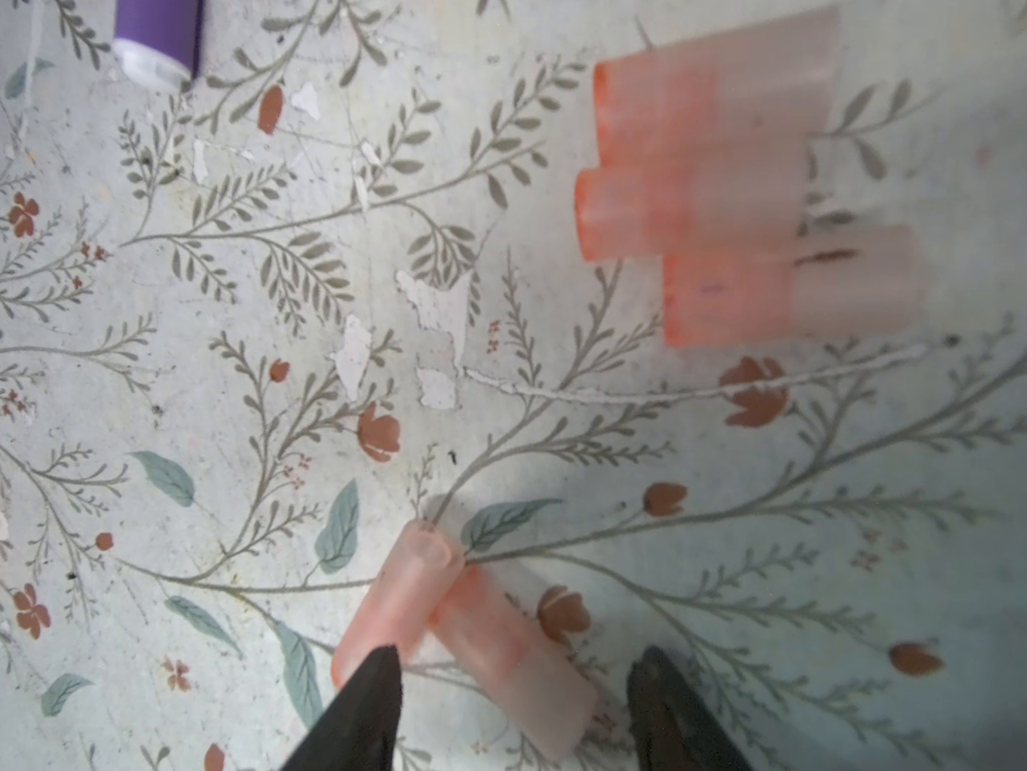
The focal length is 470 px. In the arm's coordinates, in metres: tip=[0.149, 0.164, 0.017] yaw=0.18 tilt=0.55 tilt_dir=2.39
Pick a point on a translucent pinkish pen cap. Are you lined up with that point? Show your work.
Translucent pinkish pen cap: at (522, 669)
Going straight down, the gripper lands at: (522, 660)
Error right in the picture ≈ 0.001 m
Error up in the picture ≈ -0.002 m
Picture right, in the arm's axes = (cos(yaw), sin(yaw)) = (cos(0.18), sin(0.18)) = (0.984, 0.179)
Picture up, in the arm's axes = (-sin(yaw), cos(yaw)) = (-0.179, 0.984)
Move = error right · picture right + error up · picture up = 0.001 · (0.984, 0.179) + (-0.002) · (-0.179, 0.984) = (0.001, -0.002) m
Target = tip + move = (0.149, 0.164) + (0.001, -0.002) = (0.150, 0.162) m
Distance to move = √(0.001² + (-0.002)²) = 0.002 m
Lined up (within 0.02 m)? 0.002 < 0.02, so yes
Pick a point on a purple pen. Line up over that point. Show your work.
Purple pen: at (161, 36)
Going straight down, the gripper lands at: (522, 660)
Error right in the picture ≈ -0.087 m
Error up in the picture ≈ 0.132 m
Picture right, in the arm's axes = (cos(yaw), sin(yaw)) = (cos(0.18), sin(0.18)) = (0.984, 0.179)
Picture up, in the arm's axes = (-sin(yaw), cos(yaw)) = (-0.179, 0.984)
Move = error right · picture right + error up · picture up = -0.087 · (0.984, 0.179) + 0.132 · (-0.179, 0.984) = (-0.109, 0.114) m
Target = tip + move = (0.149, 0.164) + (-0.109, 0.114) = (0.040, 0.278) m
Distance to move = √((-0.109)² + 0.114²) = 0.158 m
Lined up before the move (within 0.02 m)? 0.158 ≥ 0.02, so no
